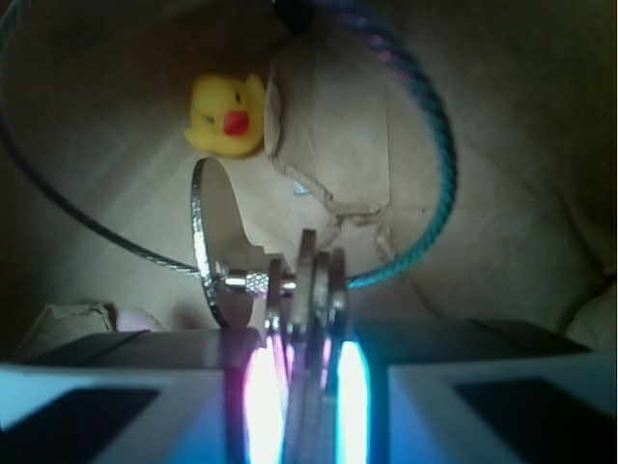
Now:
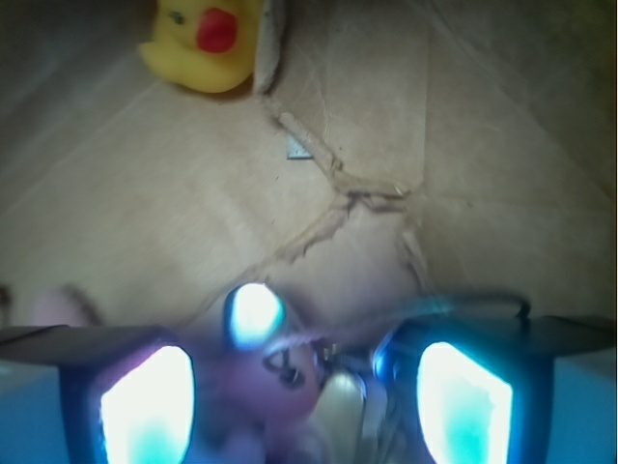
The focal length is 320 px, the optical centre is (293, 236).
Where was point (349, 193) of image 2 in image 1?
[337, 216]
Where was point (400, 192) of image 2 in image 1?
[373, 211]
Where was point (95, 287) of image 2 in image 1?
[174, 297]
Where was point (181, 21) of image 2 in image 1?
[211, 121]
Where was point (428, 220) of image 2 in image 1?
[395, 227]
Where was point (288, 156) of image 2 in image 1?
[294, 193]
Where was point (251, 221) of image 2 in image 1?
[274, 241]
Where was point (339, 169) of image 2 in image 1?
[330, 200]
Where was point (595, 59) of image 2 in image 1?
[510, 95]
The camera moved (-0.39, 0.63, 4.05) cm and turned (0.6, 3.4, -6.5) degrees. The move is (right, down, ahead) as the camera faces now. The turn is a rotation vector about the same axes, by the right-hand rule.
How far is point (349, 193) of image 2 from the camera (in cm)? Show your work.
Same point in image 1: (337, 216)
Lens distortion: small
With the camera's turn undone = (337, 216) rotated by (-0.6, -3.4, 6.5) degrees = (320, 223)
Shift in y = 223 - 193 = 30 px
Pixels from centre = 223 - 236 = -13 px
Depth = (focal length × move down - pixels from centre × move ahead) / shift = (320 × 0.63 - (-13) × 4.05) / 30 = (201.6 - (-52.65)) / 30 = 254.25 / 30 = 8.5 cm
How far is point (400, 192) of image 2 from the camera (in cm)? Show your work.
Same point in image 1: (373, 211)
Lens distortion: small
With the camera's turn undone = (373, 211) rotated by (-0.6, -3.4, 6.5) degrees = (355, 223)
Shift in x = 355 - 400 = -45 px
Pixels from centre = 355 - 293 = 62 px
Depth = (focal length × move right - pixels from centre × move ahead) / shift = (320 × (-0.39) - 62 × 4.05) / (-45) = (-124.8 - 251.1) / (-45) = -375.9 / (-45) = 8.4 cm
